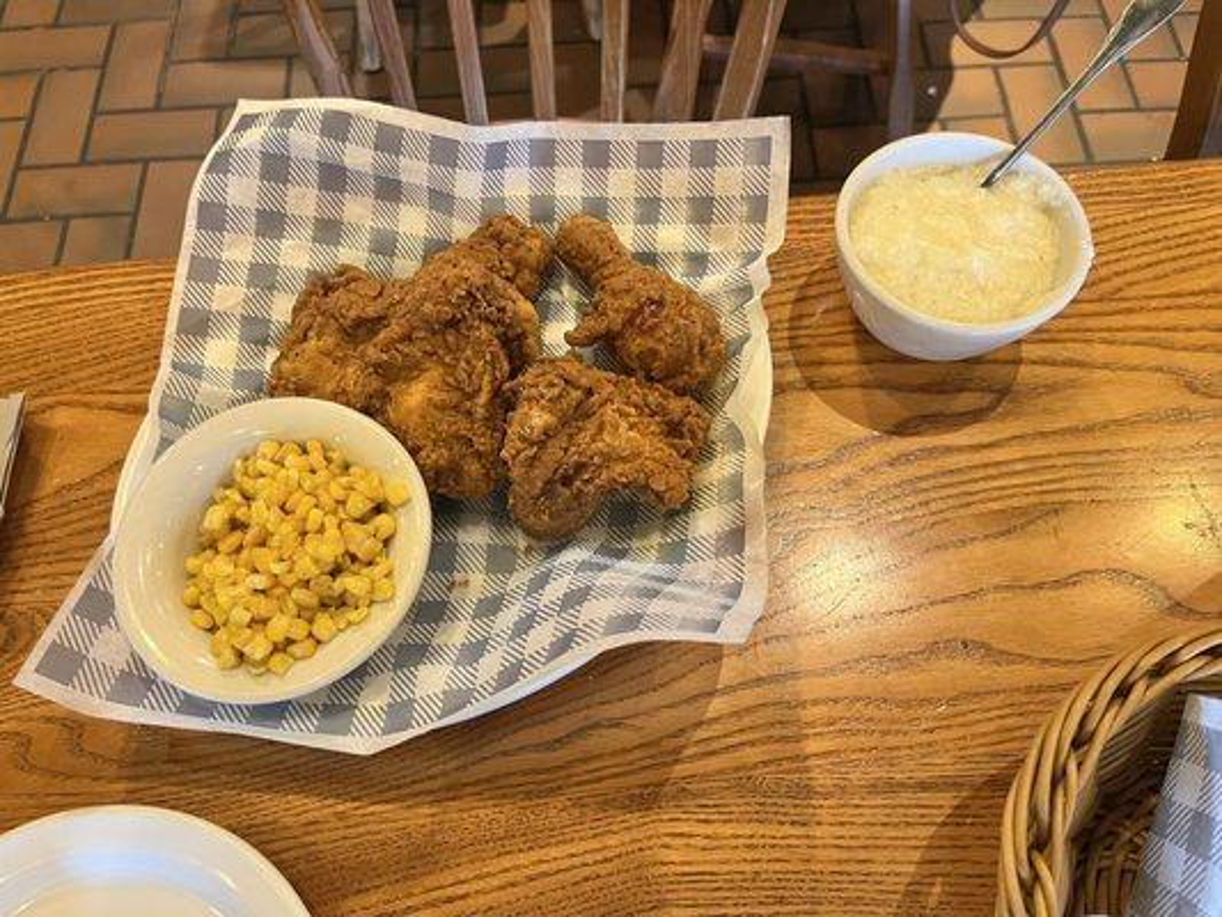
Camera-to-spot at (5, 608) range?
Maybe 28.2 inches.
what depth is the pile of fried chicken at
About 29.5 inches from the camera.
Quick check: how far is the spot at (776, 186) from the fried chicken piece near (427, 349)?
The distance is about 7.1 inches.
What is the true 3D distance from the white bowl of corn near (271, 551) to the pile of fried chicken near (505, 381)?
Roughly 5.0 inches.
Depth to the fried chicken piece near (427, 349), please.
29.2 inches or so.
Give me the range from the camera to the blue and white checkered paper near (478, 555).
29.3 inches, roughly.
